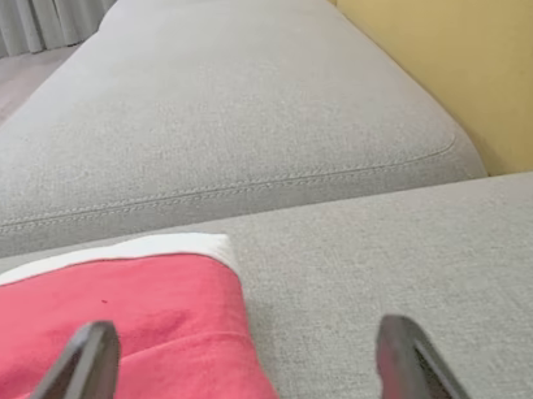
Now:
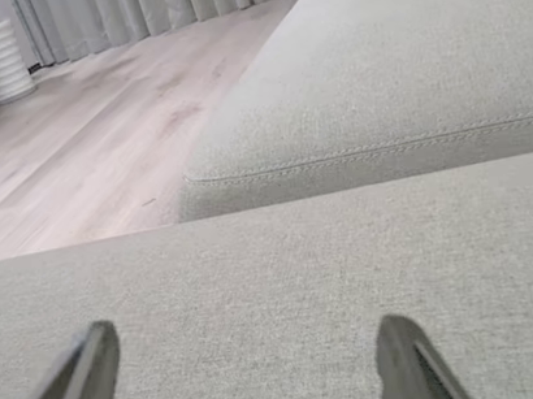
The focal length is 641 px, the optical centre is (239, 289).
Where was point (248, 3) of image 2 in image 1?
[40, 48]
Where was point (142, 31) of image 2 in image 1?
out of view
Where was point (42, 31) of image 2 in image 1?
out of view
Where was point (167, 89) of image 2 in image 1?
out of view
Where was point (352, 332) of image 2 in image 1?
hidden
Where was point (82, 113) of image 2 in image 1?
out of view
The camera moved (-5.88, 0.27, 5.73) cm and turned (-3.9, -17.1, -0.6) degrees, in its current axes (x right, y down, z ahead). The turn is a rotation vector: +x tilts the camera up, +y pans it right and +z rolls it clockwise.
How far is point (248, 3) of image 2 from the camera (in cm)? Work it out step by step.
Match in image 1: (40, 48)
Lens distortion: small
With the camera's turn undone = (40, 48) rotated by (3.9, 17.1, 0.6) degrees = (237, 8)
Parallax in x = 237 - 248 = -11 px
Pixels from centre = 237 - 239 = -2 px
Depth = (focal length * move right - pixels from centre * move ahead) / parallax = (641 * (-5.88) - (-2) * 5.73) / (-11) = (-3769.08 - (-11.46)) / (-11) = -3757.62 / (-11) = 341.6 cm
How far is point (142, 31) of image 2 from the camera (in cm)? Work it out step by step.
Match in image 1: out of view, so can't triangulate
Depth by eye ≈ 366.3 cm
